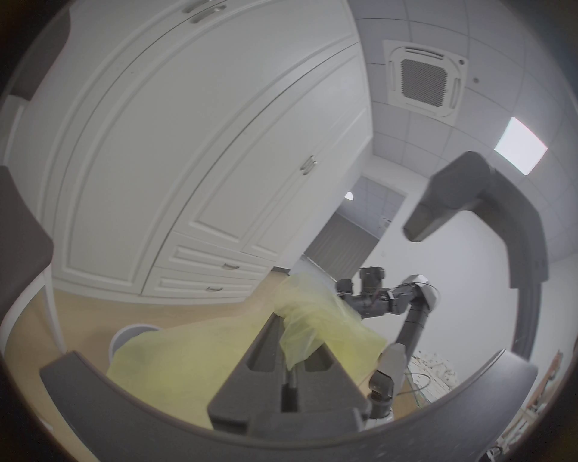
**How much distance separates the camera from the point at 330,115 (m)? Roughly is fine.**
Measured from the camera, the point at 330,115 is 0.7 metres away.

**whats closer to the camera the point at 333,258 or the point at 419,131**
Weighing the point at 333,258 against the point at 419,131 for camera distance, the nearer is the point at 419,131.

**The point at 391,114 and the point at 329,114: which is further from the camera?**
Comparing the point at 329,114 and the point at 391,114, the more distant object is the point at 391,114.

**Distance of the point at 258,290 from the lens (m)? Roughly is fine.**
From where the picture was taken, the point at 258,290 is about 1.5 metres away.

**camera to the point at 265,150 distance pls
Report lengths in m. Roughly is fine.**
The point at 265,150 sits 0.6 metres from the camera.

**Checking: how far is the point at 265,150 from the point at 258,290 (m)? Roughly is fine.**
Measured point to point, the point at 265,150 and the point at 258,290 are 1.3 metres apart.

